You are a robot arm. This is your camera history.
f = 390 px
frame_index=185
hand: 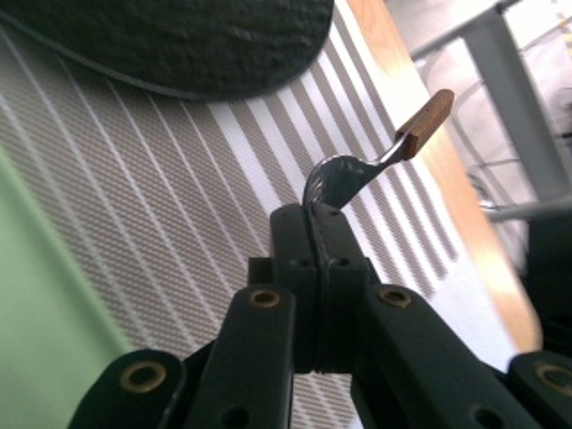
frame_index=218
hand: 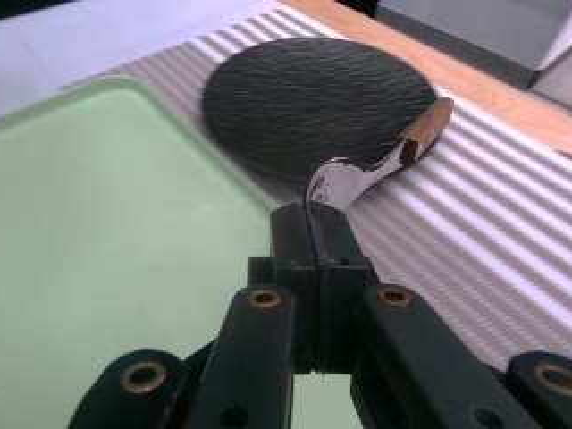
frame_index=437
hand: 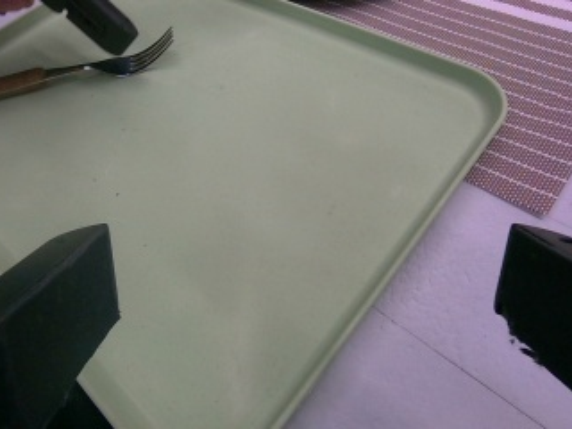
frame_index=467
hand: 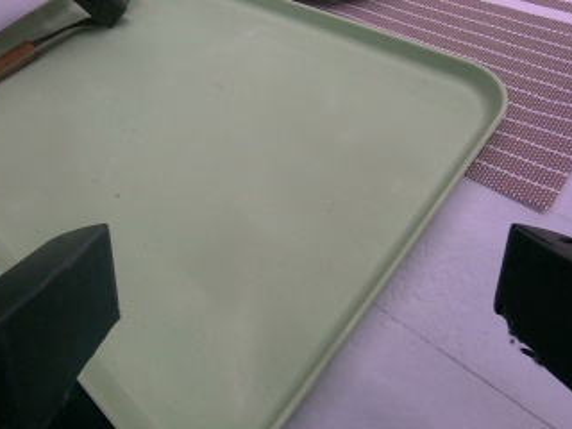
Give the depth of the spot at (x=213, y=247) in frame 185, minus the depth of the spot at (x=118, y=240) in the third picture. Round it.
-5 cm
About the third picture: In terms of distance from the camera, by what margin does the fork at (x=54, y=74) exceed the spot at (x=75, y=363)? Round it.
Approx. 22 cm
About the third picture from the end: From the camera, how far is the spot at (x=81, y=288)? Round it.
Approx. 23 cm
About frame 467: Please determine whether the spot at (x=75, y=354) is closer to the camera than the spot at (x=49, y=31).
Yes
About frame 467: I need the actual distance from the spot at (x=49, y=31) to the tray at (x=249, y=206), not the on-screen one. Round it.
Approx. 28 cm
